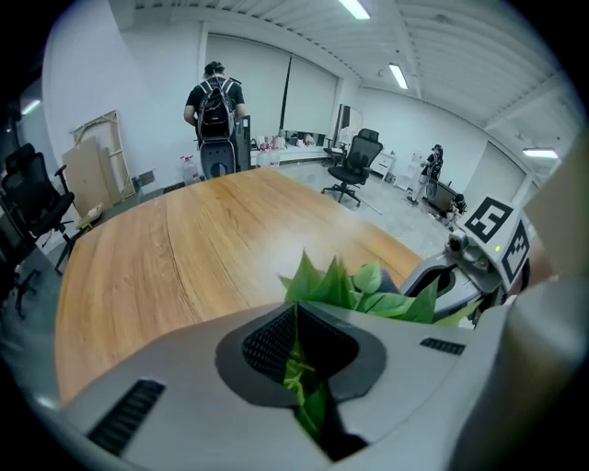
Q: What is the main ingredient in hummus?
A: Chickpeas
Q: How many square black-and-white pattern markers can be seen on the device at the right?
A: Two
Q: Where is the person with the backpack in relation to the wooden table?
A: The person is standing behind the far end of the wooden table.
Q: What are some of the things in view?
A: Wooden table, green leaves, office chairs, people, backpack, ceiling lights, patterned markers
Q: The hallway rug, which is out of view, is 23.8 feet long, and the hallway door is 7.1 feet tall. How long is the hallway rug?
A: The hallway rug is 23.8 feet long.
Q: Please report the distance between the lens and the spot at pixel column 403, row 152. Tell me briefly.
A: The depth is 3.35m.
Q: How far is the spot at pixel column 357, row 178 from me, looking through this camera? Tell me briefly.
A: I'd say 2.01m.
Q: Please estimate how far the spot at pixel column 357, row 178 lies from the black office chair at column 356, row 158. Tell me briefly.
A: Roughly 0.44m.
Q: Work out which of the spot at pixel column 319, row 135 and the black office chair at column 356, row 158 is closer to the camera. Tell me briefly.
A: The black office chair at column 356, row 158, it seems.
